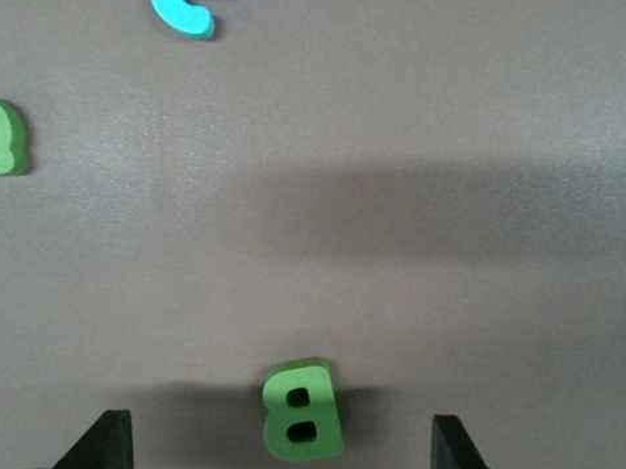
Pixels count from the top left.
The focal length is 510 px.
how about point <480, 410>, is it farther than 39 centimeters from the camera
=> nope
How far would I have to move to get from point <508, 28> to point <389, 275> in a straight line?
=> roughly 8.4 centimeters
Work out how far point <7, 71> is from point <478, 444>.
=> roughly 19.5 centimeters
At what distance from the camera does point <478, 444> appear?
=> roughly 17.0 centimeters
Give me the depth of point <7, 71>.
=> roughly 15.9 centimeters
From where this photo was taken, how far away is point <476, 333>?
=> roughly 16.6 centimeters
